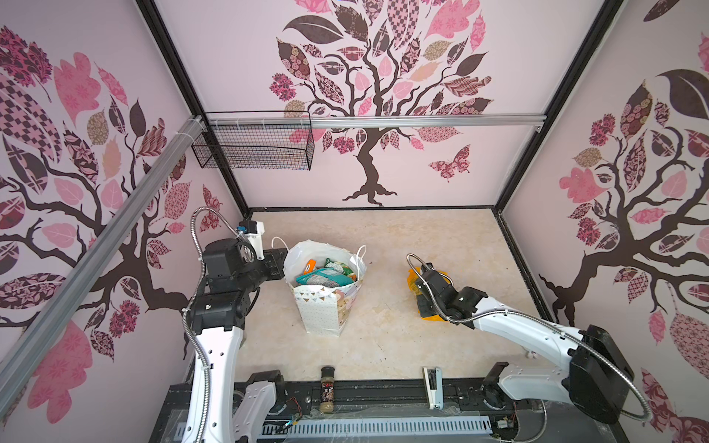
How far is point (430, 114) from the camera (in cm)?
95.4
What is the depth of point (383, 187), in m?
1.211
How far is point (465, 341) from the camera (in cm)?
85.3
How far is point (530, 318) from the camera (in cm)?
50.8
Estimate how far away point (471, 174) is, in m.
1.170
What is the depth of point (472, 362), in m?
0.825
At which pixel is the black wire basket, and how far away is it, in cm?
(233, 146), 122.8 cm
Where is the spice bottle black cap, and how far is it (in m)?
(327, 384), 0.749 m
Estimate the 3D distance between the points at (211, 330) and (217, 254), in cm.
12.8
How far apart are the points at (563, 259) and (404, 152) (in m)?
0.652
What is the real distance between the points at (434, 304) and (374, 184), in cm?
68.4
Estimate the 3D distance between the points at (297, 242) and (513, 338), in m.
0.579
